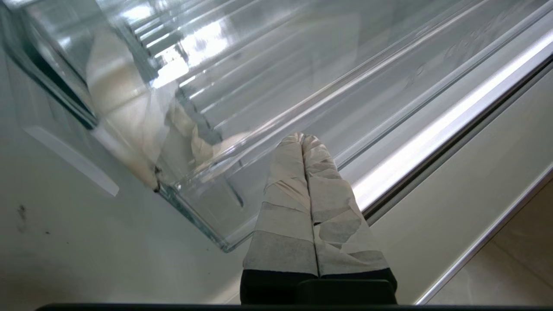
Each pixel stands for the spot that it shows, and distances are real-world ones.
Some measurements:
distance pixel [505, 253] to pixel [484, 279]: 117 millimeters.
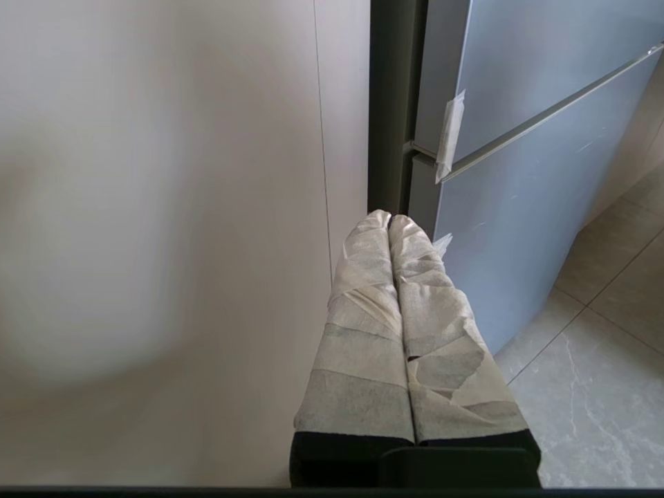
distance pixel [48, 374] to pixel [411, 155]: 432 millimeters.
